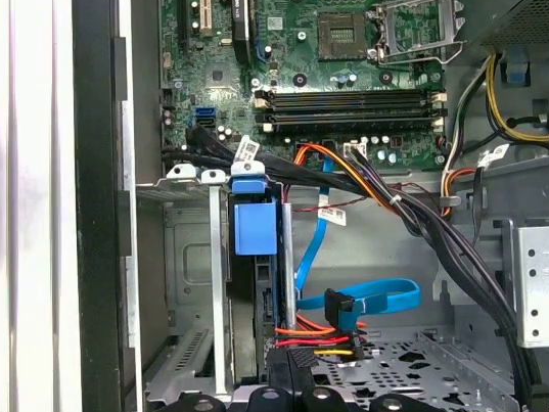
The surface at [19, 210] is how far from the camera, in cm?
36.1
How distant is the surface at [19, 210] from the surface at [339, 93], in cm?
30.5
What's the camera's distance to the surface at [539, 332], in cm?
20.4
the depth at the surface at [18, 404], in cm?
35.6
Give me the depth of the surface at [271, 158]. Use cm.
28.0
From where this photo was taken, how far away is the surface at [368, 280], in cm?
36.6
